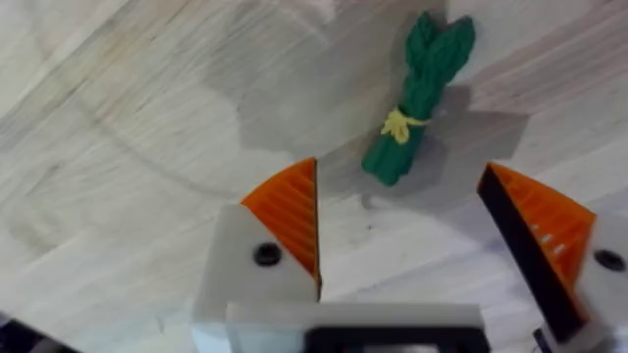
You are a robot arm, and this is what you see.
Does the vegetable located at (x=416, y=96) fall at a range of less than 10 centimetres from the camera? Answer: No
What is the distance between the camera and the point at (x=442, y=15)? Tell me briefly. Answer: Somewhere near 17.6 centimetres.
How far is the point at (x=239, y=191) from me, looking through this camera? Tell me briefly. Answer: Roughly 24.0 centimetres.
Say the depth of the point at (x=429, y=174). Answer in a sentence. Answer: It's about 23.3 centimetres away.
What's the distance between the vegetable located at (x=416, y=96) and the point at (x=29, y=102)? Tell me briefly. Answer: Straight line: 21.5 centimetres.
